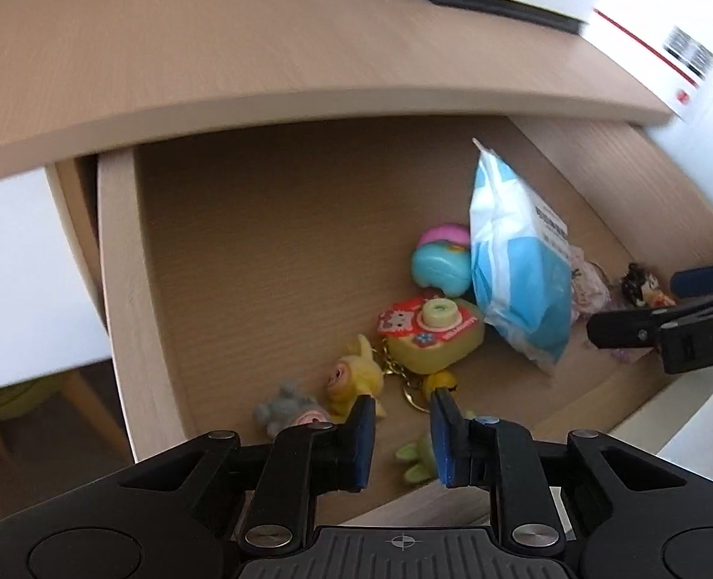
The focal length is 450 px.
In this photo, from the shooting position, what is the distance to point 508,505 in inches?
2.58

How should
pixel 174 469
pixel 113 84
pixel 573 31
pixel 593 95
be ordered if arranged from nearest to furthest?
pixel 174 469 < pixel 113 84 < pixel 593 95 < pixel 573 31

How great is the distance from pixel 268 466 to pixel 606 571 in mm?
62

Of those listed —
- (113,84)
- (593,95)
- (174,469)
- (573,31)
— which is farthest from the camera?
(573,31)

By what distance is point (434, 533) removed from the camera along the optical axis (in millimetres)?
60

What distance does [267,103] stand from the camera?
17.1 cm

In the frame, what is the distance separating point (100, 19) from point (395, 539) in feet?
0.93

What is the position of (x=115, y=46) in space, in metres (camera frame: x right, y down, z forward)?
(-0.122, -0.119, 0.177)

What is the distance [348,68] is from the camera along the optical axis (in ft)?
0.63

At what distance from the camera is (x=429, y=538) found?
0.06 m

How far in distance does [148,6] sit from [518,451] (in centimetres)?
29.0

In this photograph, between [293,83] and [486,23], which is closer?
[293,83]

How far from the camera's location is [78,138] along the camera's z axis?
14.1 cm

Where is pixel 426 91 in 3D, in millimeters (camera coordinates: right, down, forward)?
(32, -94, 198)

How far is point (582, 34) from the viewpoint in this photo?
357mm

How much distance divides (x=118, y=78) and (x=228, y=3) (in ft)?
0.35

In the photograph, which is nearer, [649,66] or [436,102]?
[436,102]

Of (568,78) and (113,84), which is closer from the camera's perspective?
(113,84)

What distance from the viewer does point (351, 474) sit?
0.10 m

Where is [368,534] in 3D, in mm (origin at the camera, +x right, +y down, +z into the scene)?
(1, 37, 61)

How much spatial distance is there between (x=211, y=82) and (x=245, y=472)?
151 millimetres

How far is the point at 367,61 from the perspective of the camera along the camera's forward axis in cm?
20.1

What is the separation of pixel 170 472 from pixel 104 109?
137 mm
